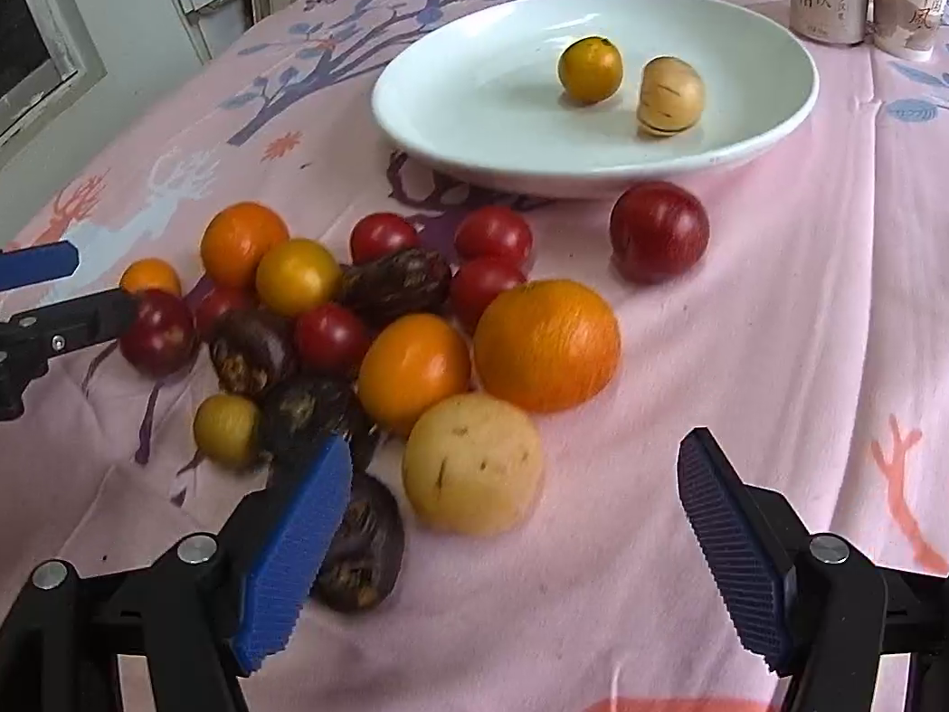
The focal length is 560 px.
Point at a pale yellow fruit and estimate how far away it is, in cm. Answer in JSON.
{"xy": [473, 462], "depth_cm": 14.5}
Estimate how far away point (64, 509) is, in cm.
17.7
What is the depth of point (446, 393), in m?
0.175
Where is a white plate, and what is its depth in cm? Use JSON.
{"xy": [478, 112], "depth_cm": 32.2}
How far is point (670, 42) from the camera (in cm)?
34.9
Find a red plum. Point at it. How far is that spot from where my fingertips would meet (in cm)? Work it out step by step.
Where the fingertips would meet: pixel (521, 448), depth ≈ 12.9 cm
Red plum: pixel (659, 232), depth ≈ 19.7 cm
Ahead = object depth − fingertip depth = 19.7 − 12.9 = 6.8 cm
Right of the fingertips ≈ 5.0 cm
Down from the fingertips ≈ -5.9 cm
Total distance = √(ahead² + right² + down²) = √(6.8² + 5.0² + (-5.9)²) = 10.3 cm
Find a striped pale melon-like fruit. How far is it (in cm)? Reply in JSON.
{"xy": [669, 96], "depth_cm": 25.8}
